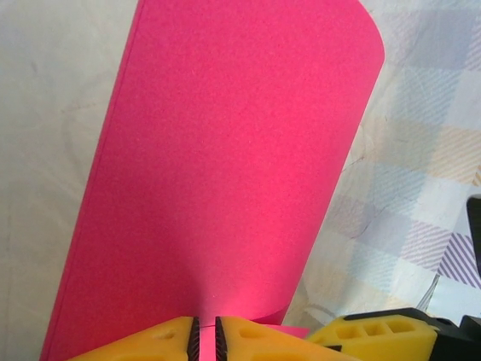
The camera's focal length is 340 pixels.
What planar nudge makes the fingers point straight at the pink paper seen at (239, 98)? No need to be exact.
It needs 7 mm to the right and 61 mm up.
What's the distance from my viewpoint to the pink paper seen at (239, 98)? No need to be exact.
It's roughly 76 mm from the lens.
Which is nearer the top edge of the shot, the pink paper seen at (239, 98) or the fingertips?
The pink paper seen at (239, 98) is closer to the top edge than the fingertips.
